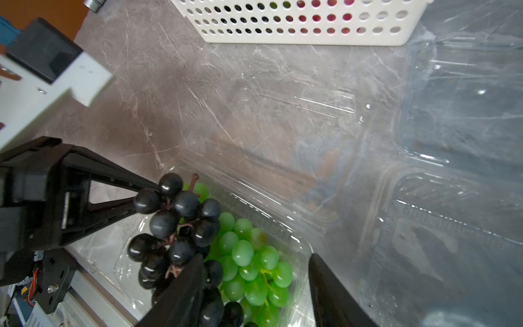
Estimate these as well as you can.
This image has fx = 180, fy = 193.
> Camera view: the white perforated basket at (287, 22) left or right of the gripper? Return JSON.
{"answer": "right"}
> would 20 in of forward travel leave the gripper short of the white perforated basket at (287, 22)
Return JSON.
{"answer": false}
